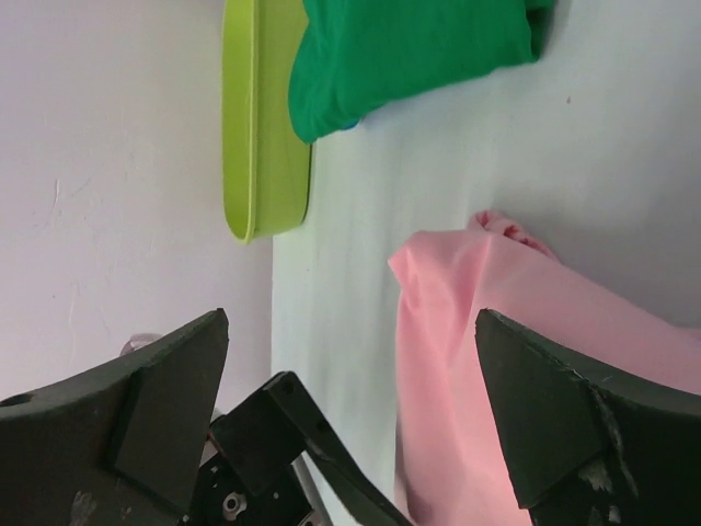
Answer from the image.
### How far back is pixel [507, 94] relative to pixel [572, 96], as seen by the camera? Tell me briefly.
Compared with pixel [572, 96], pixel [507, 94] is farther from the lens by 0.037 meters.

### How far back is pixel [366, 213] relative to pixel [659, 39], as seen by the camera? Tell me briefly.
Compared with pixel [659, 39], pixel [366, 213] is farther from the lens by 0.250 meters.

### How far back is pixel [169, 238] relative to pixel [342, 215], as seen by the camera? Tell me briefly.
Compared with pixel [342, 215], pixel [169, 238] is farther from the lens by 0.260 meters.

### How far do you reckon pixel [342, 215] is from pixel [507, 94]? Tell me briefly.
Pixel [342, 215] and pixel [507, 94] sit about 0.258 meters from each other.

